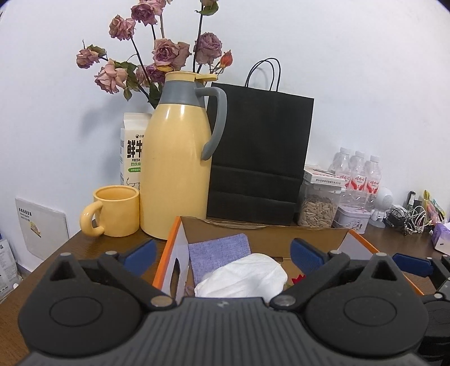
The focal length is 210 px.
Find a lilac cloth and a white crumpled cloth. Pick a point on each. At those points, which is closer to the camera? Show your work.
Lilac cloth: at (219, 253), depth: about 32.7 cm
White crumpled cloth: at (242, 277), depth: about 20.8 cm
Compare the depths: 20.8 < 32.7
Answer: white crumpled cloth
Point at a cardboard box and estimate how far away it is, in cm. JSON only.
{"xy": [264, 234], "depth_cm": 34.6}
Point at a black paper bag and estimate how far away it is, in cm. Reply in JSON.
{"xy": [257, 158], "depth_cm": 49.0}
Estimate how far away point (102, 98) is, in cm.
56.2
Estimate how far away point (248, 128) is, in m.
0.478
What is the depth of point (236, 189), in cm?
50.8
